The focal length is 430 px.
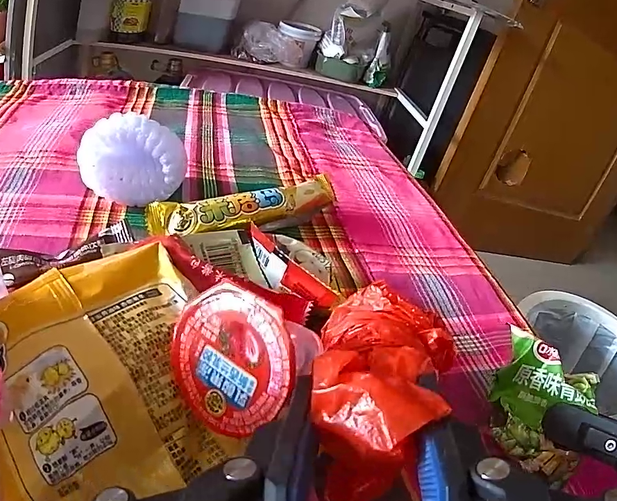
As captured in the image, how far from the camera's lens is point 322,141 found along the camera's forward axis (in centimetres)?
40.0

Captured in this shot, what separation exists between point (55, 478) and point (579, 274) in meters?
1.782

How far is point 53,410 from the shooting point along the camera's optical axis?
0.344ft

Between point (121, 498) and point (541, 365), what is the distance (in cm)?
18.5

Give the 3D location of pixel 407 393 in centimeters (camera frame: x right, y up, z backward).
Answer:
(2.3, -3.4, -9.5)

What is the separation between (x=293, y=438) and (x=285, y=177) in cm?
25.7

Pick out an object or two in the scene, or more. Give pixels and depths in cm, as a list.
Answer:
- long yellow candy wrapper [240, 205]: 24.0 cm
- white ribbed ball [132, 159]: 23.4 cm
- wooden door [614, 28]: 87.8 cm
- round red-lidded cup [234, 359]: 11.9 cm
- crumpled red plastic bag [376, 390]: 9.5 cm
- large yellow snack bag [91, 390]: 11.3 cm

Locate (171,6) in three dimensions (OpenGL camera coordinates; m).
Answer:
(-0.398, 0.673, -1.001)

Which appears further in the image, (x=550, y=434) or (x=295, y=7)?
(x=295, y=7)

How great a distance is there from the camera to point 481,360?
0.217 metres

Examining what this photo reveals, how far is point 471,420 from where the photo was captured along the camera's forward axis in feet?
0.592

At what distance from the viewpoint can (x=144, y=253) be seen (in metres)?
0.168

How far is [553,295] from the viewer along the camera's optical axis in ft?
1.213

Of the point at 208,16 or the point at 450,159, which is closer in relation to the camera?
the point at 208,16

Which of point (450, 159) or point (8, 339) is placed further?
point (450, 159)

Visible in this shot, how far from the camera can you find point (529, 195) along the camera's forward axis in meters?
1.240

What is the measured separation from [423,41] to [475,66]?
204 mm

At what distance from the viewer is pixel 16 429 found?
0.321ft
